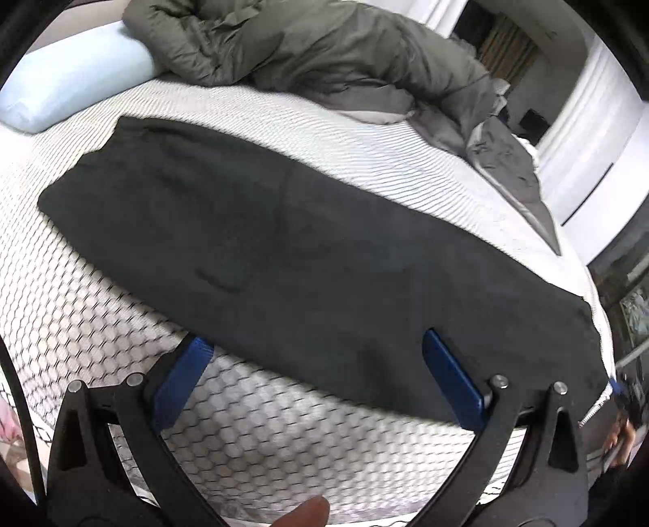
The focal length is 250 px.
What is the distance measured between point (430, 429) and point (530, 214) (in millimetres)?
742

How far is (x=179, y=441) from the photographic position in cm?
13.3

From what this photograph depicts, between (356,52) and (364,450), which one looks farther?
(356,52)

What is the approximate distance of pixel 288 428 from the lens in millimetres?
172

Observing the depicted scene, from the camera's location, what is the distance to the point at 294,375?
0.193 metres

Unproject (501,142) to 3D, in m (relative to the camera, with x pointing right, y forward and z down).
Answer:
(0.692, 0.673, -0.455)

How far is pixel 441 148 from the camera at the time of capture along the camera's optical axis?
0.669m

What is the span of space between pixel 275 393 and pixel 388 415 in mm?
113

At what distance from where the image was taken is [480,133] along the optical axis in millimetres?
660

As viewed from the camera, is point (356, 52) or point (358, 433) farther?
point (356, 52)

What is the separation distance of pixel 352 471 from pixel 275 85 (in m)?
0.712

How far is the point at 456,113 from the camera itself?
26.02 inches

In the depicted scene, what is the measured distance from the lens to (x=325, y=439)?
0.176 metres

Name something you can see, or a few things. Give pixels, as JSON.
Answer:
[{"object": "mattress", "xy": [81, 333]}]

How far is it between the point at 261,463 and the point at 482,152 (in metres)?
0.998

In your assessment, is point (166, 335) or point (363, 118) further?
point (363, 118)

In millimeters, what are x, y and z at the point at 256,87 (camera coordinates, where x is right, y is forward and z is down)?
(-152, 503, -440)

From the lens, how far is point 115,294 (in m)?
0.170
